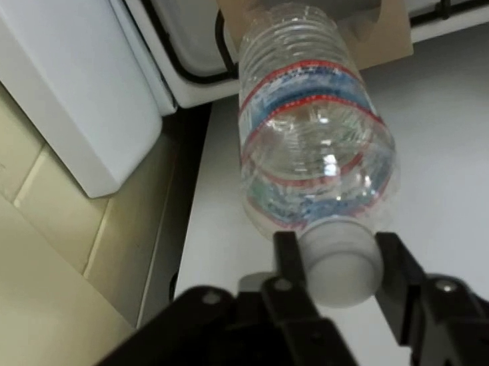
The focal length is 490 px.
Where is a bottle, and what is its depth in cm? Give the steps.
Location: (319, 166)
Edge pixels: (241, 158), (395, 151)
Size in pixels = sqrt((395 - 241)**2 + (158 - 151)**2) = 154 px
True size ~ 6.1 cm
Distance = focal length * true size / size in pixels = 490 * 6.1 / 154 = 19.4 cm
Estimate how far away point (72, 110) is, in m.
0.358
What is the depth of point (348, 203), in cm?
18.1
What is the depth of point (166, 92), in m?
0.456
